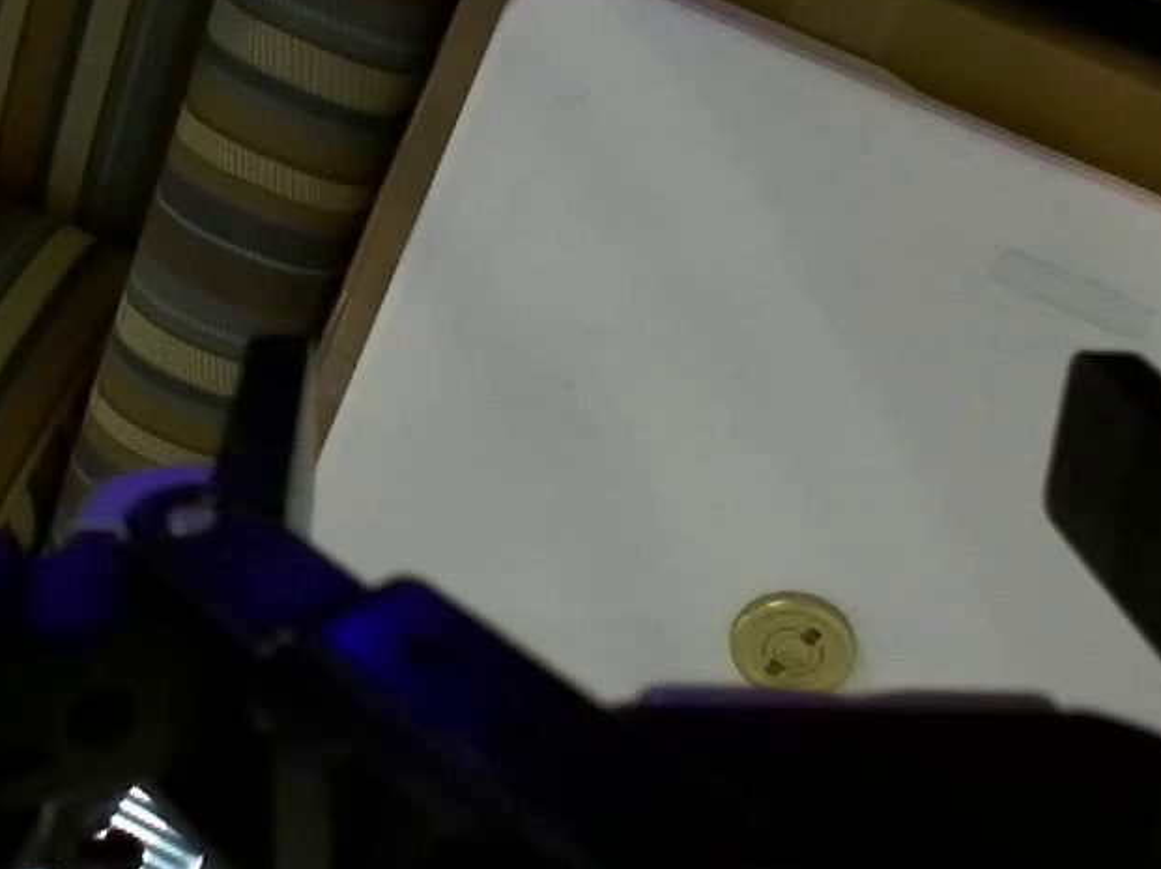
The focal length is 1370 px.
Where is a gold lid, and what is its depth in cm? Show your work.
Pixel: (793, 638)
Opposite edges: (730, 641), (855, 641)
Size in the image = 855 - 730 = 125 px
Physical size ≈ 6.7 cm
Distance = focal length × physical size / size in the image = 1370 × 6.7 / 125 = 73.4 cm
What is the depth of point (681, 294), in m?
0.70
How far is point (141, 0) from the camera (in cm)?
95.2
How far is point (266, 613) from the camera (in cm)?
10.2
